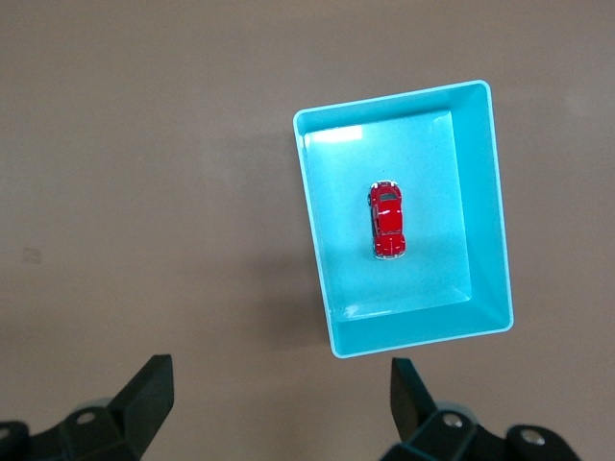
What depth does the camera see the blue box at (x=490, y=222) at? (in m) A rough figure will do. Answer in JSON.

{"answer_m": 0.49}

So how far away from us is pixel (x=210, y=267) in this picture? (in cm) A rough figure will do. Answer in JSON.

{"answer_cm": 57}

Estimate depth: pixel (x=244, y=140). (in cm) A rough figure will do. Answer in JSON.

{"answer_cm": 54}

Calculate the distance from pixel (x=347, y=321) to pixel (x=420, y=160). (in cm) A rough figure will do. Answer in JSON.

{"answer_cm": 27}

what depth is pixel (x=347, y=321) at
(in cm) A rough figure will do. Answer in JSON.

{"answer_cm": 58}

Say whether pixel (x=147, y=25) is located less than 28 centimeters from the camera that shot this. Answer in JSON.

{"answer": false}

